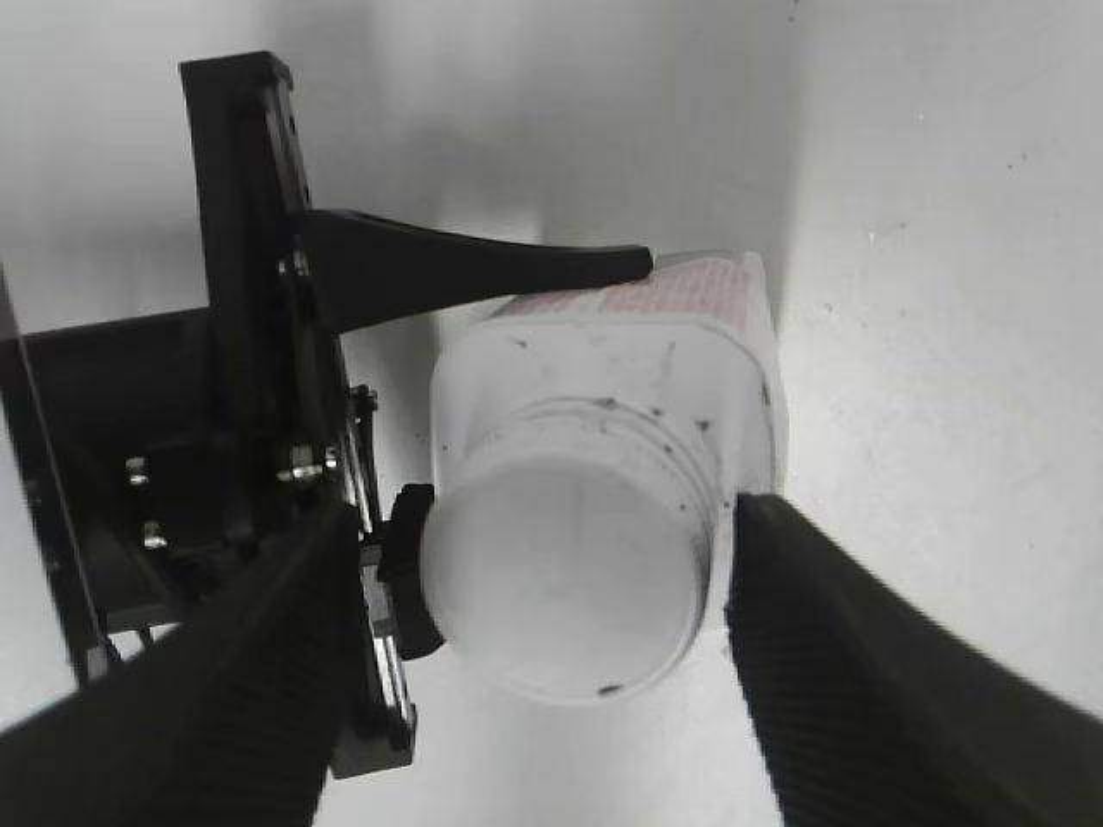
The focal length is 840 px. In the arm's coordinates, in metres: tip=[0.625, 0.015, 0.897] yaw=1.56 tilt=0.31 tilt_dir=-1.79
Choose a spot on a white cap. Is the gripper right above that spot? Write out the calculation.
White cap: pixel (564, 547)
Where the gripper would land: (547, 559)
Gap right in the image ≈ 0.004 m
Gap up in the image ≈ 0.005 m
Image right, in the arm's axes = (cos(yaw), sin(yaw)) = (cos(1.56), sin(1.56)) = (0.011, 1.000)
Image up, in the arm's axes = (-sin(yaw), cos(yaw)) = (-1.000, 0.011)
Move = gap right · image right + gap up · image up = 0.004 · (0.011, 1.000) + 0.005 · (-1.000, 0.011) = (-0.005, 0.004) m
Target = tip + move = (0.625, 0.015) + (-0.005, 0.004) = (0.620, 0.019) m
Distance to move = √((-0.005)² + 0.004²) = 0.006 m
Lined up (within 0.02 m)? 0.006 < 0.02, so yes
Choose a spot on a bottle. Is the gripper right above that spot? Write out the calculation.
Bottle: pixel (607, 417)
Where the gripper would land: (547, 559)
Gap right in the image ≈ 0.006 m
Gap up in the image ≈ 0.017 m
Image right, in the arm's axes = (cos(yaw), sin(yaw)) = (cos(1.56), sin(1.56)) = (0.011, 1.000)
Image up, in the arm's axes = (-sin(yaw), cos(yaw)) = (-1.000, 0.011)
Move = gap right · image right + gap up · image up = 0.006 · (0.011, 1.000) + 0.017 · (-1.000, 0.011) = (-0.017, 0.006) m
Target = tip + move = (0.625, 0.015) + (-0.017, 0.006) = (0.608, 0.021) m
Distance to move = √((-0.017)² + 0.006²) = 0.018 m
Lined up (within 0.02 m)? 0.018 < 0.02, so yes
